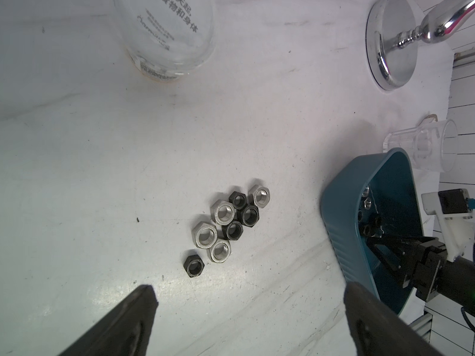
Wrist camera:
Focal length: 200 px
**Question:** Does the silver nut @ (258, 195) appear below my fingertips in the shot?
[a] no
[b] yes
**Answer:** a

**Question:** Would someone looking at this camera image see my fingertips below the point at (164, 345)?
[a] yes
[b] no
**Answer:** b

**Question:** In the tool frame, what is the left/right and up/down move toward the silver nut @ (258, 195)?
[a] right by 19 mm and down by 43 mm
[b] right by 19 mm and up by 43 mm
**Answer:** a

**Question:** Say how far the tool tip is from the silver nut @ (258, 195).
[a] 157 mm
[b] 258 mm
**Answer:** a

